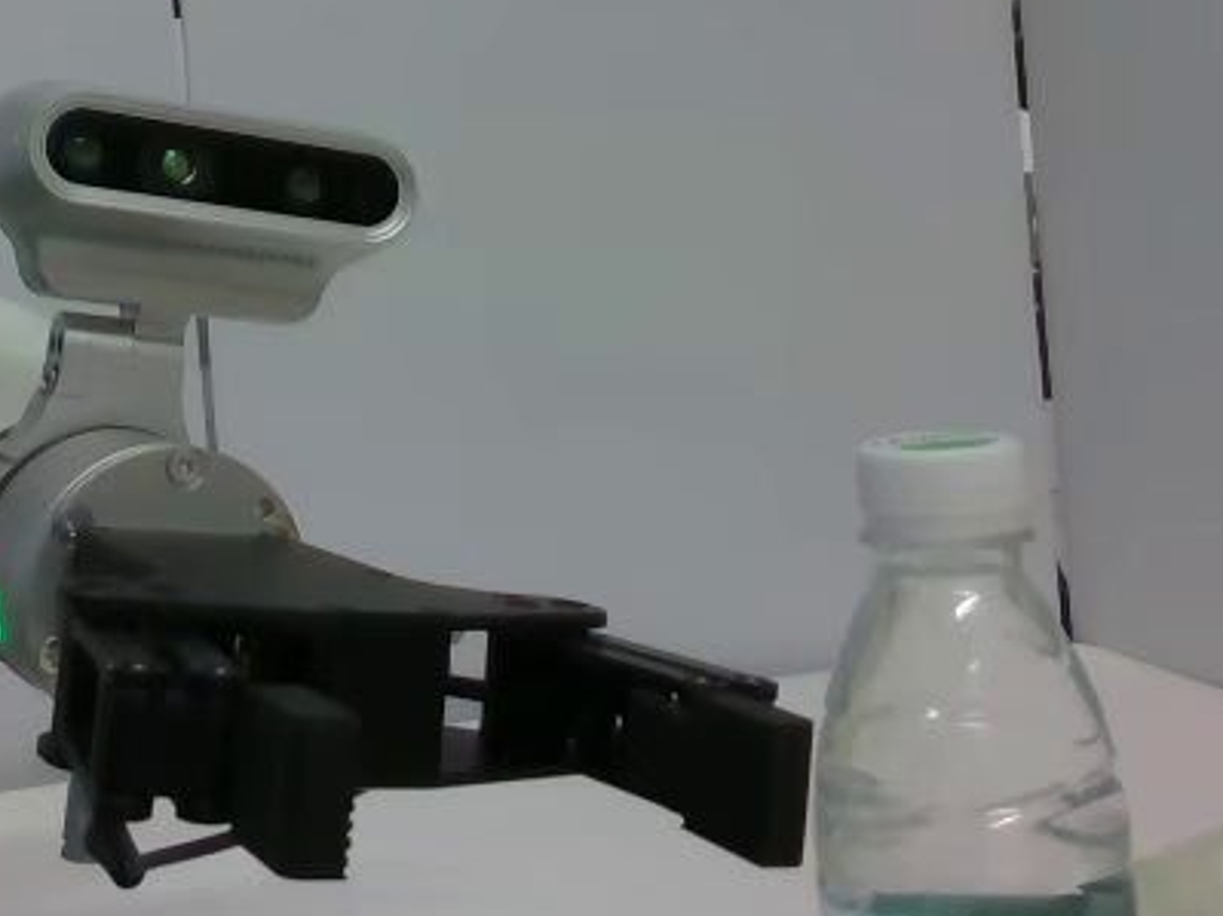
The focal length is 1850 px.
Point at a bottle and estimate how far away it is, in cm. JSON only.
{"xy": [948, 721], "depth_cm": 35.8}
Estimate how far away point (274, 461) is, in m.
0.848
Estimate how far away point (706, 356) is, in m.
0.884
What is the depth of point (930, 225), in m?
0.903
